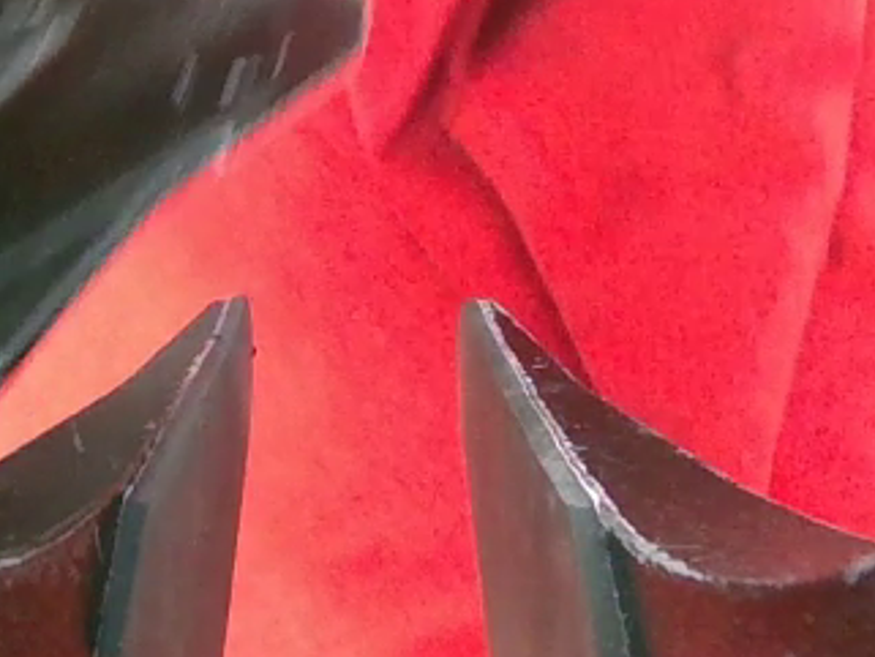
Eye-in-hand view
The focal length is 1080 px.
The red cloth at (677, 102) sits 6.5 inches from the camera.
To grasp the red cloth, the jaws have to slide right.
